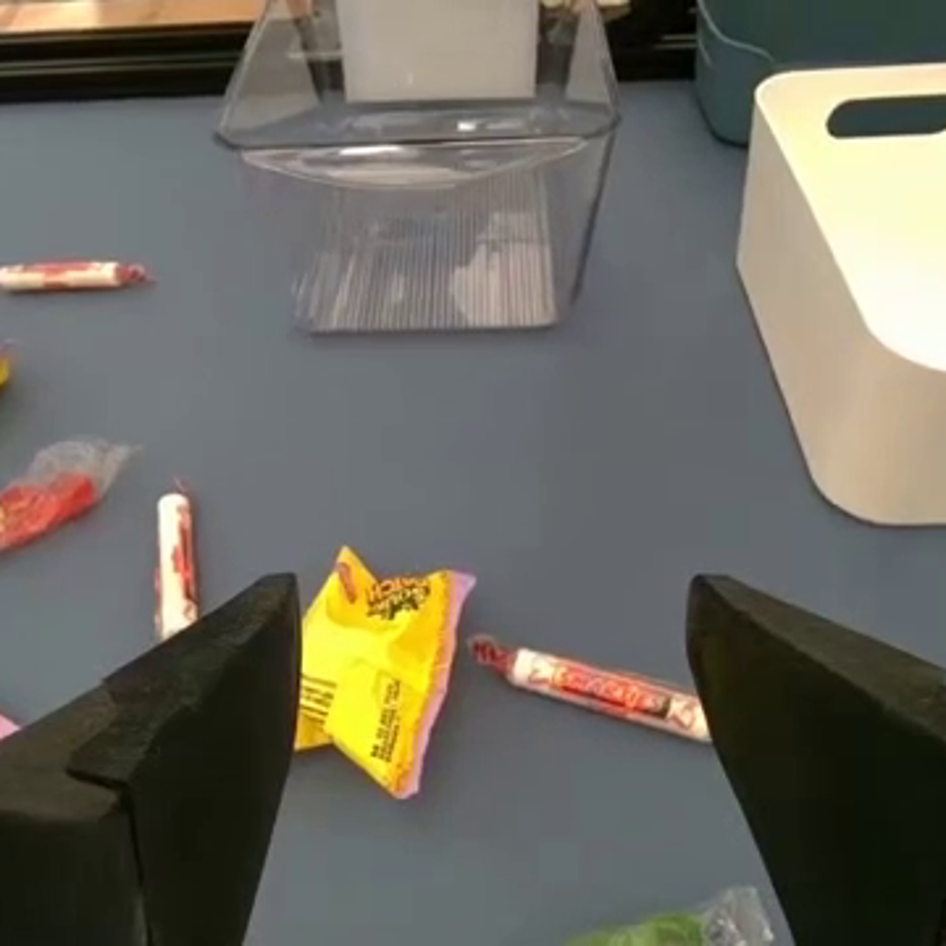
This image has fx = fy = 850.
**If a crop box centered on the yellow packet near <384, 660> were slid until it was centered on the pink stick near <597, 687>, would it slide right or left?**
Right

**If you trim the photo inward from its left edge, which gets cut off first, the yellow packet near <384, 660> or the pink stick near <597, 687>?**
The yellow packet

